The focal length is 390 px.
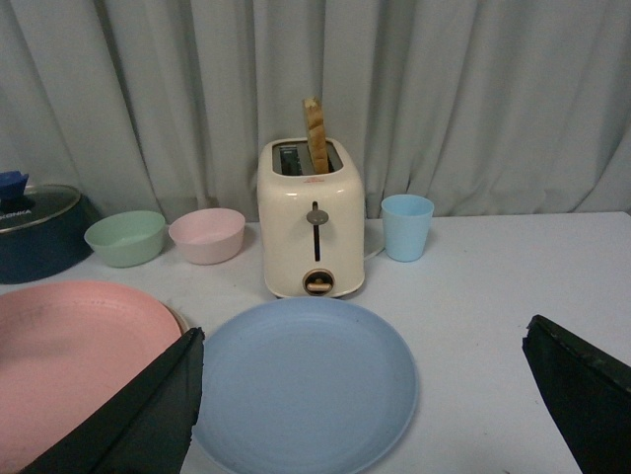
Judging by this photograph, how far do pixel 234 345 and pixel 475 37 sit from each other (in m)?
0.523

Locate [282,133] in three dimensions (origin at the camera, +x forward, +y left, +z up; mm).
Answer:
(619, 53, 170)

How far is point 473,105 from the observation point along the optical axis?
0.599 metres

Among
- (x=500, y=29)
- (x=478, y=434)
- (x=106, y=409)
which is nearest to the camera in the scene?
(x=106, y=409)

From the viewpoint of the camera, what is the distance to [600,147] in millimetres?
649

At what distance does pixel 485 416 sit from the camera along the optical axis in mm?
367

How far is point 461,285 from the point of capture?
1.798ft

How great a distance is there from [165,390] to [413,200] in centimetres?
57.9

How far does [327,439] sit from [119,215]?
1.707 feet

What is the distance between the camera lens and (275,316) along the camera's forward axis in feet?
1.560

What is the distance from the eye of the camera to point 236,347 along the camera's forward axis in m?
0.440

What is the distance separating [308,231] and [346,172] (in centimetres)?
8.6

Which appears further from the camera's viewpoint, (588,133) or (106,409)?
(588,133)

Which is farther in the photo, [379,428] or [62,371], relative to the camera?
[62,371]

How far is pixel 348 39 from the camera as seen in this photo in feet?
1.747

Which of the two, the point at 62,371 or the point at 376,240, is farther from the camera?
the point at 376,240

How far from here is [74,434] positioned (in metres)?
0.065

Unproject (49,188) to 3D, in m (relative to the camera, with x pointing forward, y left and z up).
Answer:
(0.655, 0.448, 0.090)

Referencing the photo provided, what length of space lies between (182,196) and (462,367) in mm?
522

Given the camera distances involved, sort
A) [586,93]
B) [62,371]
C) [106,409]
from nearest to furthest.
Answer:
[106,409], [62,371], [586,93]

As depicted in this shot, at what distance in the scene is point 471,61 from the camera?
0.563 metres

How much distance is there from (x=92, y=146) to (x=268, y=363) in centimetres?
46.0

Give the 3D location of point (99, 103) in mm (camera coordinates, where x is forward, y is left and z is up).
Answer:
(583, 325, 207)
